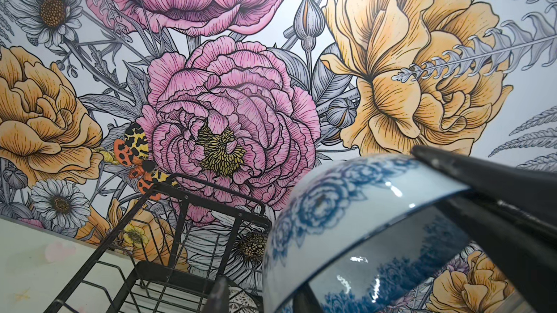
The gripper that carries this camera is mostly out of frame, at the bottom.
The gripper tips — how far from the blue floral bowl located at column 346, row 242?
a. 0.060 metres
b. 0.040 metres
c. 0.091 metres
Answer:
b
